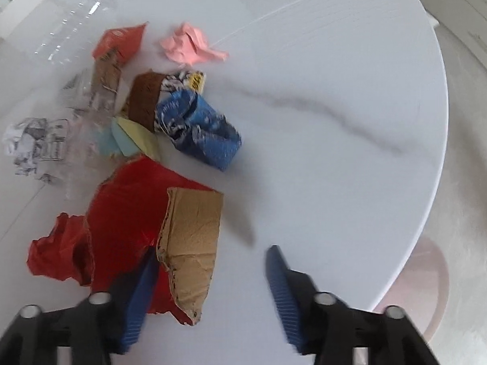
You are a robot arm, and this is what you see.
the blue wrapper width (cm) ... 3
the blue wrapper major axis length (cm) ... 5
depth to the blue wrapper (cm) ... 13
